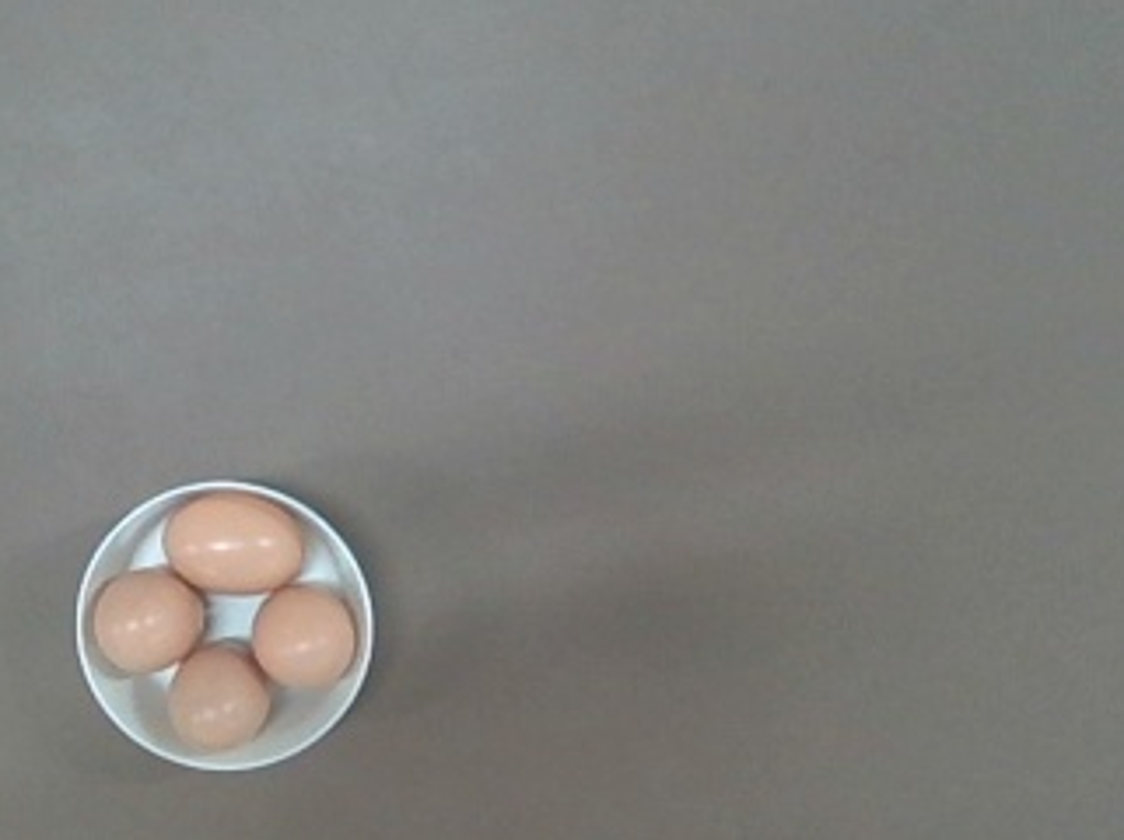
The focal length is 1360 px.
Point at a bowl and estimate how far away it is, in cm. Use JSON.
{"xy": [134, 701], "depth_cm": 56.3}
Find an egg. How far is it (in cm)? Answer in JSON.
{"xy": [236, 544], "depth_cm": 54.3}
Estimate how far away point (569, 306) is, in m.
0.575
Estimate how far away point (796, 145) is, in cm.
56.6
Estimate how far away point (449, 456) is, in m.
0.583
